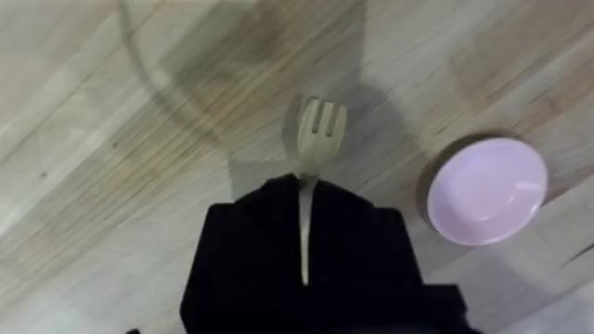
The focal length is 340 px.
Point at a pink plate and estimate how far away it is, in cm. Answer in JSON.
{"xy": [487, 190], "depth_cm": 23.1}
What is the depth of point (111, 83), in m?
0.199
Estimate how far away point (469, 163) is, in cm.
22.1
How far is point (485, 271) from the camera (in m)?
0.263
